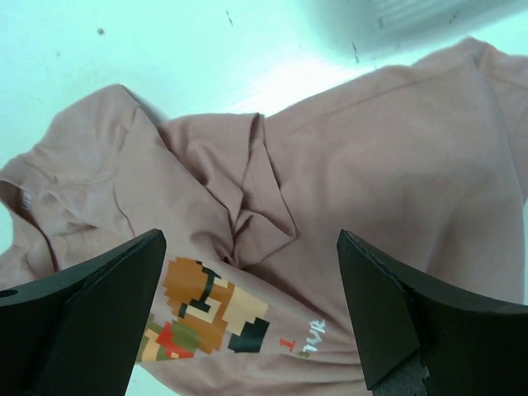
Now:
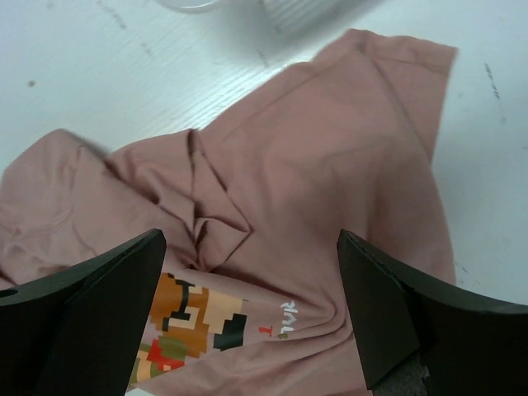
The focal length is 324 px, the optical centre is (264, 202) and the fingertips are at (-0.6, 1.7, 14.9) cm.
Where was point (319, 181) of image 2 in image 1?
[386, 200]
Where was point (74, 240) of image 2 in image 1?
[111, 204]
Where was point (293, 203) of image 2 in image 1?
[350, 217]
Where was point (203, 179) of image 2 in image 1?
[258, 170]
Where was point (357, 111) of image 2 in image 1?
[453, 133]
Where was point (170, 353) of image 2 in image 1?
[181, 341]
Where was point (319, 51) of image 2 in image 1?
[424, 57]
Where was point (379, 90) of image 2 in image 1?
[486, 114]
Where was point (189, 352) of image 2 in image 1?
[201, 346]
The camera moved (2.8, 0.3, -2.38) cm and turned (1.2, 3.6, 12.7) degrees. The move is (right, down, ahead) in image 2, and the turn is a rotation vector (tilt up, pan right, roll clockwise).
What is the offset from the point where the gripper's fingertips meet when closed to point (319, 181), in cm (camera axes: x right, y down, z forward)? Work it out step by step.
Match in image 1: (386, 200)
Lens distortion: small
With the camera's turn undone = (386, 200) rotated by (-1.2, -3.6, -12.7) degrees = (361, 183)
Parallax in x = 361 - 319 = 42 px
Pixels from centre = 361 - 264 = 97 px
Depth = (focal length × move right - pixels from centre × move ahead) / parallax = (324 × 2.8 - 97 × (-2.38)) / 42 = (907.2 - (-230.86)) / 42 = 1138.06 / 42 = 27.1 cm
Right of the camera = (x - centre x) × depth / focal length = (319 - 264) × 27.1 / 324 = 4.6 cm
Down from the camera = (y - centre y) × depth / focal length = (181 - 202) × 27.1 / 324 = -1.8 cm
Offset = (right, down, depth) - fingertips = (4.6, -1.8, 27.1) - (-0.6, 1.7, 14.9) = (5.2, -3.5, 12.2) cm
Is that point where the fingertips would close? no
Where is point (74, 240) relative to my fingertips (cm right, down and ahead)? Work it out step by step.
Match in image 1: (111, 204)
Lens distortion: small, but the point shifts too little to triangulate reliably
Depth by eye ≈ 28.3 cm
Right of the camera ≈ -16.8 cm
Down from the camera ≈ 3.3 cm
Offset = (right, down, depth) - fingertips = (-16.8, 3.3, 28.3) - (-0.6, 1.7, 14.9) = (-16.2, 1.6, 13.4) cm
Is that point where the fingertips would close? no
